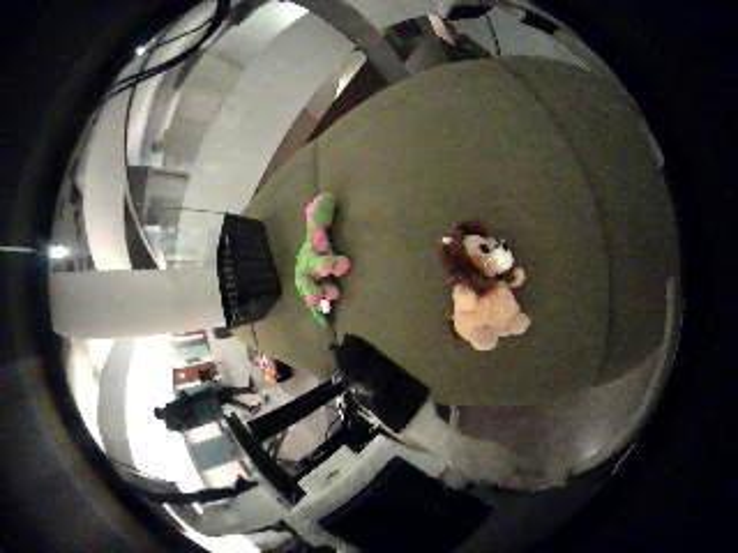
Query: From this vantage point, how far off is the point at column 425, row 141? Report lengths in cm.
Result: Its depth is about 27.3 cm.
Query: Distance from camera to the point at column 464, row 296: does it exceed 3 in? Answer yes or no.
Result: yes
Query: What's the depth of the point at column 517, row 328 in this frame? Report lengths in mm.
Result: Its depth is about 151 mm.
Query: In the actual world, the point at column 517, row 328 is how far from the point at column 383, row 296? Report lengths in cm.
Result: Close to 22.4 cm.
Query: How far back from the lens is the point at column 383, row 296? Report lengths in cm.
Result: 32.7 cm, roughly.
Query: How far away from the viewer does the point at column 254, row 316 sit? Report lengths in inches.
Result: Somewhere near 21.6 in.
